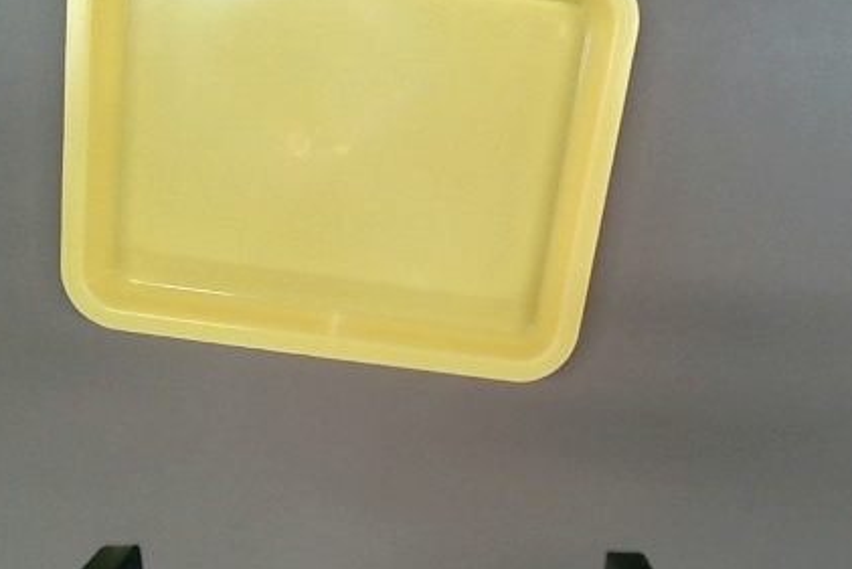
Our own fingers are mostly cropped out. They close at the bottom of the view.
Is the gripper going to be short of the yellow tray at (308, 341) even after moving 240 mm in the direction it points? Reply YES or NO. YES
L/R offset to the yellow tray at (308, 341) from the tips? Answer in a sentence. The left/right displacement of the yellow tray at (308, 341) relative to the tool tip is 2.7 in to the left.
